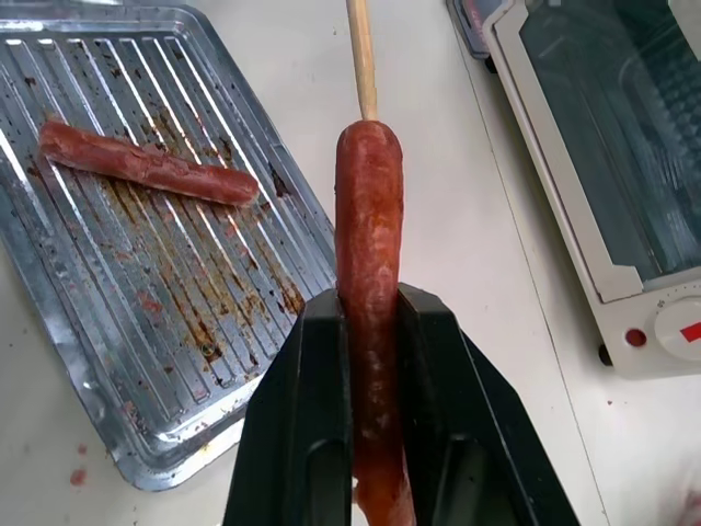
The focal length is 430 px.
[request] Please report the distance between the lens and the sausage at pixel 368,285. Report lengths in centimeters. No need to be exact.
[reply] That's 9 centimeters.
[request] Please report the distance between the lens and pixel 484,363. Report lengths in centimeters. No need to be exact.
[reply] That's 7 centimeters.
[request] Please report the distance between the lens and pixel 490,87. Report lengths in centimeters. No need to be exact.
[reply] That's 40 centimeters.
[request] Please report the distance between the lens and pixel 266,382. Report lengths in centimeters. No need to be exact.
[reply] That's 7 centimeters.
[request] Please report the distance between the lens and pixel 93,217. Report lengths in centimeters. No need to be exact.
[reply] That's 19 centimeters.
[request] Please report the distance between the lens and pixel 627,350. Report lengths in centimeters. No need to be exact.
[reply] That's 30 centimeters.
